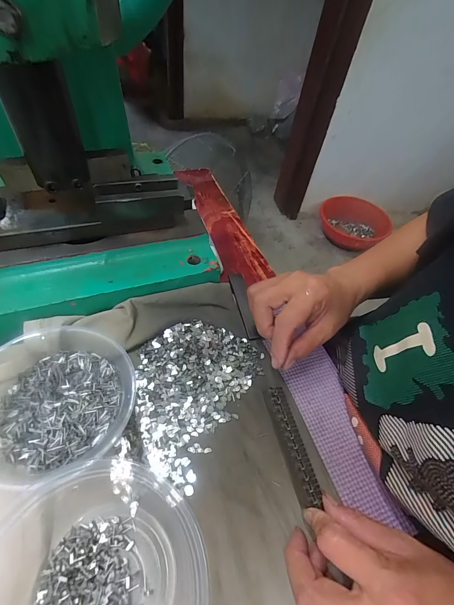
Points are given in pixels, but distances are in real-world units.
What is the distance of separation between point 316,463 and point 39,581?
0.701ft

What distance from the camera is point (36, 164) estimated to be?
26.5 cm

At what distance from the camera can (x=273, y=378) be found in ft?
0.997

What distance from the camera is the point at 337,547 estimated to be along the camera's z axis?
0.181m

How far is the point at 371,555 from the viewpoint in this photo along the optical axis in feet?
0.576

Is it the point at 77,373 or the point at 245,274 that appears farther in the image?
the point at 245,274

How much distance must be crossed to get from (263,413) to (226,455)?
5.0 cm

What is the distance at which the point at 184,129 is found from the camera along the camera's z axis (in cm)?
256.6

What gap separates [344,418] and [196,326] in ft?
0.563

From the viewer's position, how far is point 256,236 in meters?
1.655

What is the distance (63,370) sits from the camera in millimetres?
262

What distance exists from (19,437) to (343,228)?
1775 mm

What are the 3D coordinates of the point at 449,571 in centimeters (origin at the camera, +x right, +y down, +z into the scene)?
(13.3, 16.1, 18.0)

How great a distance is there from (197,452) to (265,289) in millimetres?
152

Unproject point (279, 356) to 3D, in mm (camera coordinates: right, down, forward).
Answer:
(46, 48, 264)

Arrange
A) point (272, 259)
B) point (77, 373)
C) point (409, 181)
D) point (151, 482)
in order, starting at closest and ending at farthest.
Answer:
point (151, 482), point (77, 373), point (272, 259), point (409, 181)

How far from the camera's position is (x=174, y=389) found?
278 millimetres

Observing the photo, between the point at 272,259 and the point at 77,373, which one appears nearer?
the point at 77,373

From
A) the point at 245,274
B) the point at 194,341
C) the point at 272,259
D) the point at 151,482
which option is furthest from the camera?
the point at 272,259

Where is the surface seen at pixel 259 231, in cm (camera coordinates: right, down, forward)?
(18.1, -39.3, 167.1)

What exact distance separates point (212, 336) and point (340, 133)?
4.666 feet

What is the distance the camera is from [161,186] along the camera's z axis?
32.8 cm
